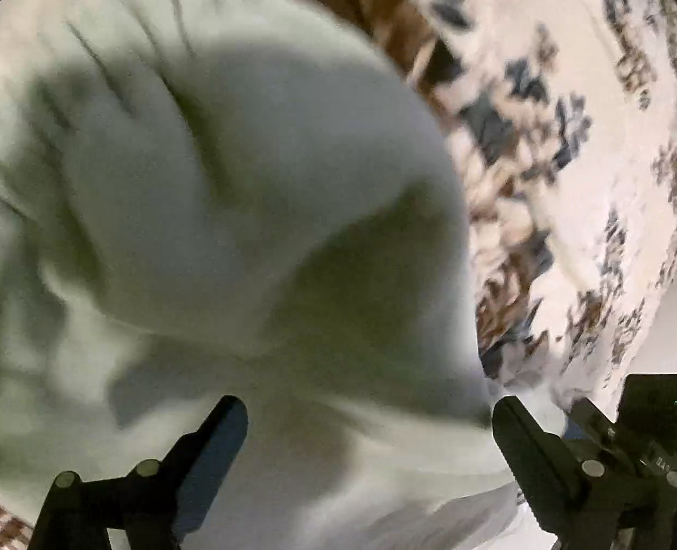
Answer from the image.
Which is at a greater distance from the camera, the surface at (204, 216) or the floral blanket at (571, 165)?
The floral blanket at (571, 165) is more distant.
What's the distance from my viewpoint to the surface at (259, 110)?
Maybe 4.3 in.
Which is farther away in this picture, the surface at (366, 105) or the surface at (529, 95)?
The surface at (529, 95) is more distant.
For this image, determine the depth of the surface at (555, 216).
Close to 9.6 in.
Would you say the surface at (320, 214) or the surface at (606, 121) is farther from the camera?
the surface at (606, 121)
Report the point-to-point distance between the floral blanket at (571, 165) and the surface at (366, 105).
approx 9.3 in
